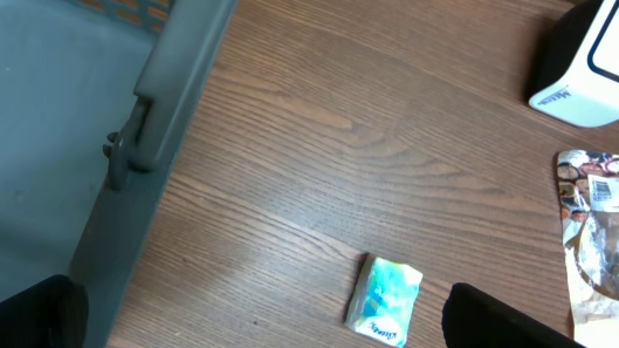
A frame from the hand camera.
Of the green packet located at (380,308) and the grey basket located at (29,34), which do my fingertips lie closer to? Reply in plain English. The closer one is the green packet.
